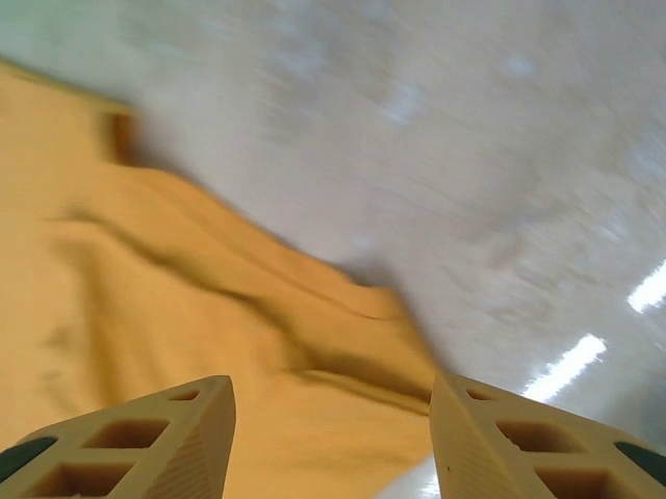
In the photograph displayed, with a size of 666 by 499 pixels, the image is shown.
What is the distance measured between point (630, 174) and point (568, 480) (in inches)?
5.23

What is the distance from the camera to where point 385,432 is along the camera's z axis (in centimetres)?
20.7

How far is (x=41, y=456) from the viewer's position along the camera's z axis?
60mm

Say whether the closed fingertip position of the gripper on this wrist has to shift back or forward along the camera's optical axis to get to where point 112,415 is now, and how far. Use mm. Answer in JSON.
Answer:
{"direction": "back", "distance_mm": 21}

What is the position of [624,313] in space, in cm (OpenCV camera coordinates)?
(11.5, 2.6, 15.8)

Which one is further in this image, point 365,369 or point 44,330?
point 44,330

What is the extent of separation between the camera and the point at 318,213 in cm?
20.1

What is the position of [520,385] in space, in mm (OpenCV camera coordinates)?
(83, 61, 178)

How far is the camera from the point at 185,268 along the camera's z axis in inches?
9.27

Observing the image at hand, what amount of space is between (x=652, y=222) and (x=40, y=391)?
39.7 cm

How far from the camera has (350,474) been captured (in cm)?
22.0

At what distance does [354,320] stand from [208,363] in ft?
0.329

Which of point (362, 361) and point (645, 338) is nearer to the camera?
point (645, 338)

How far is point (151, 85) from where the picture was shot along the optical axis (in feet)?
0.739

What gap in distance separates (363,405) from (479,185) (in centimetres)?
12.2

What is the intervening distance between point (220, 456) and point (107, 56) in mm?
238

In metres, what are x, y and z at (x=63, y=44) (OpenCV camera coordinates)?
(-0.160, -0.122, 0.244)

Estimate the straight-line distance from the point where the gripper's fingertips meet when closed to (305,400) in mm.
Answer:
139

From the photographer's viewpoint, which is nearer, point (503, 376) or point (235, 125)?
point (503, 376)

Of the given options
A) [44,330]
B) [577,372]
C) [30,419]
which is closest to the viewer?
[577,372]

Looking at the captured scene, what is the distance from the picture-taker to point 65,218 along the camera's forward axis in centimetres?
27.0

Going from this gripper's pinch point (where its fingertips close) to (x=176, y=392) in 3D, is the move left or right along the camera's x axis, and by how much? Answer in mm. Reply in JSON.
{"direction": "left", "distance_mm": 32}

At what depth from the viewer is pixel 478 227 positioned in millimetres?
174

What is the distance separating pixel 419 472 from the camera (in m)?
0.204

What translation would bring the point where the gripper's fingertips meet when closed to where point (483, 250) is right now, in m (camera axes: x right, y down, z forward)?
(0.064, -0.033, 0.081)

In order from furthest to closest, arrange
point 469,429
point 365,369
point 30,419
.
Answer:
1. point 30,419
2. point 365,369
3. point 469,429

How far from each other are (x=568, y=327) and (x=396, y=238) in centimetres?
8.0
